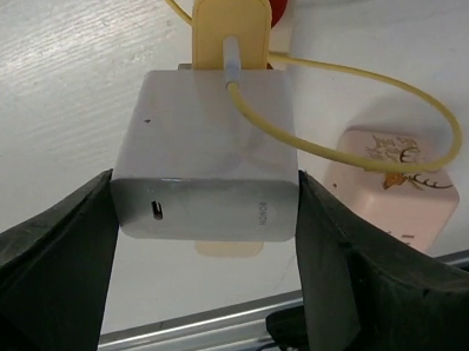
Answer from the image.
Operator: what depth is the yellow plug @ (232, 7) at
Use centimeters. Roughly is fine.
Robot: 16 centimeters
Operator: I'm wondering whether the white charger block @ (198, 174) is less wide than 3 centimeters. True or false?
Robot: false
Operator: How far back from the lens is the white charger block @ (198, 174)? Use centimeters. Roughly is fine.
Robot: 13 centimeters
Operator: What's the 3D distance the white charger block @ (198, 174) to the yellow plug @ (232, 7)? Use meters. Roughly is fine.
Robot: 0.06 meters
